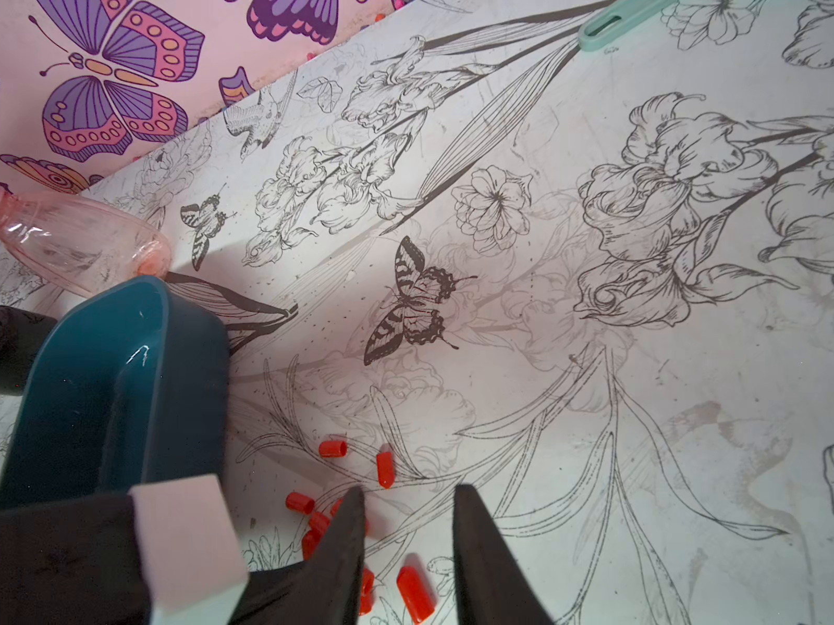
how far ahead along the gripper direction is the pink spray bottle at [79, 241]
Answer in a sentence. The fingertips would come level with the pink spray bottle at [79, 241] after a forward move of 24.0 centimetres.
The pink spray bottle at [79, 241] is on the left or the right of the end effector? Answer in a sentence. Horizontally, the pink spray bottle at [79, 241] is offset from the gripper to the left.
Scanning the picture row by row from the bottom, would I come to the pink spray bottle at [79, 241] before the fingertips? No.
